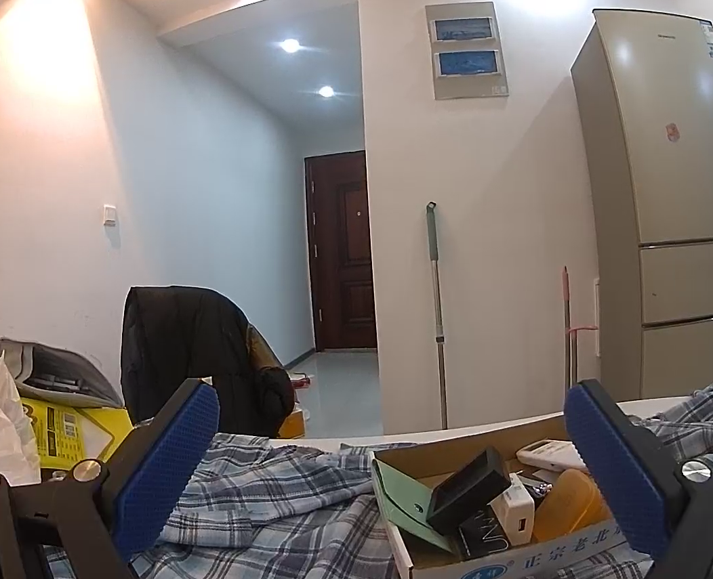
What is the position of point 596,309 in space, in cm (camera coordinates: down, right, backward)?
(9.7, 97.5, -150.5)

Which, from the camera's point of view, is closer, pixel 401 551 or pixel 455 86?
pixel 401 551

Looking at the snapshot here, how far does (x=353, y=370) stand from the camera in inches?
148.11

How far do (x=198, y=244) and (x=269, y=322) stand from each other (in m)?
1.16

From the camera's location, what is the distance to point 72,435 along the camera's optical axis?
42.0 centimetres

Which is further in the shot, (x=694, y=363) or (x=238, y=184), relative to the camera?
(x=238, y=184)

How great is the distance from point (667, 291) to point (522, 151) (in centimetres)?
84.0

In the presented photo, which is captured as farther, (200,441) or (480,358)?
(480,358)

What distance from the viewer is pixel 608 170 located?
1.22 m

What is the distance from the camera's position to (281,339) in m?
3.80

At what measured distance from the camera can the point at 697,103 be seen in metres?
0.92

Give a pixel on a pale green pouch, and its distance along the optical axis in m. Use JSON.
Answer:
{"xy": [404, 495], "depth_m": 0.303}

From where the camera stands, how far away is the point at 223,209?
2.90 metres

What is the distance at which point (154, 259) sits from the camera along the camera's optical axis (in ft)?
7.03

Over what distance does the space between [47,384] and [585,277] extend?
1.74 m

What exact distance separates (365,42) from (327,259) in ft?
9.79

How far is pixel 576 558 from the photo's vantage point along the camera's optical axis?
0.716 ft

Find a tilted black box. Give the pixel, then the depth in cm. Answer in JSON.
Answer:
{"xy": [468, 488], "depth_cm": 27.7}

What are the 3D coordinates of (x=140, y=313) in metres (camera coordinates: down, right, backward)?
(0.094, -0.772, -1.346)
